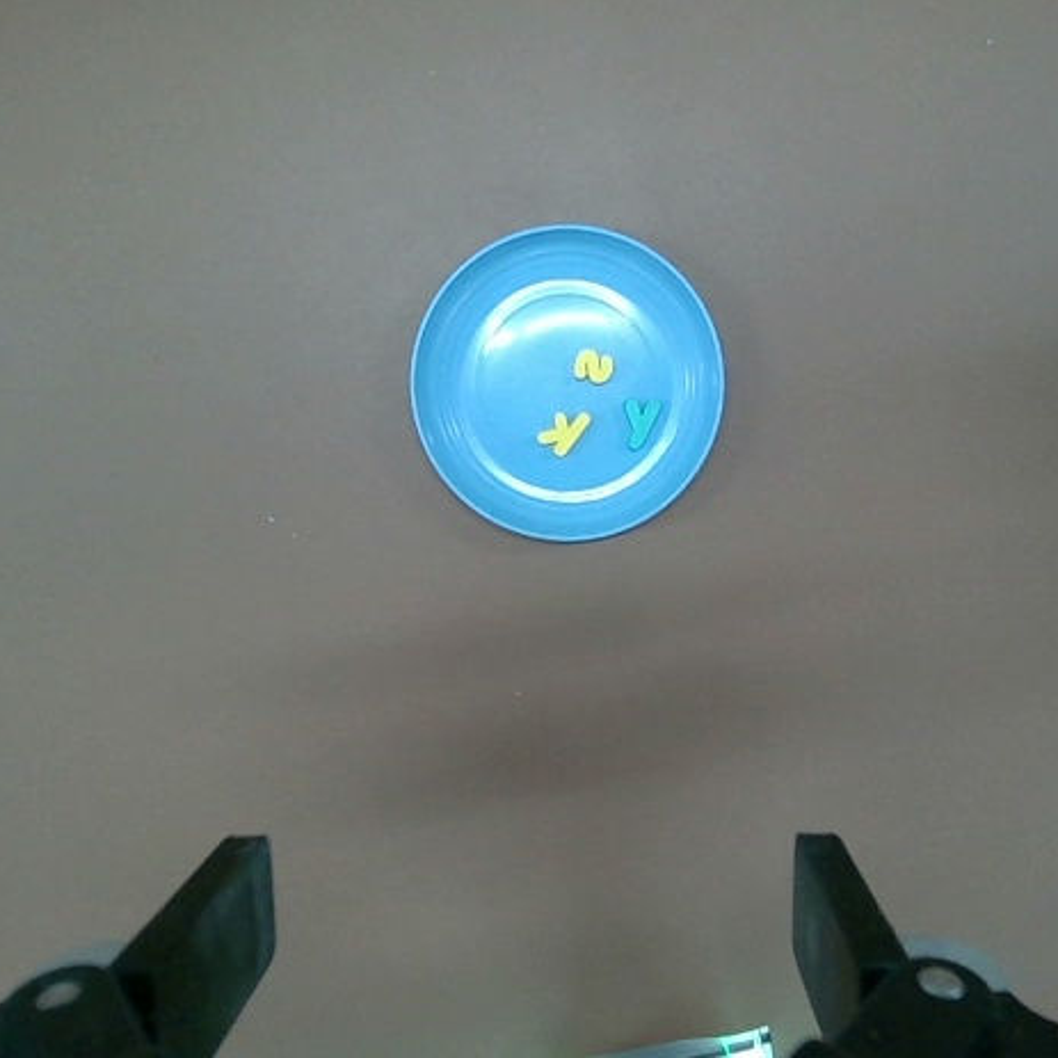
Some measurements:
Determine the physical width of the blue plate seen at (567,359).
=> 0.197 m
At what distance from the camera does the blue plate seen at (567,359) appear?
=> 0.573 m
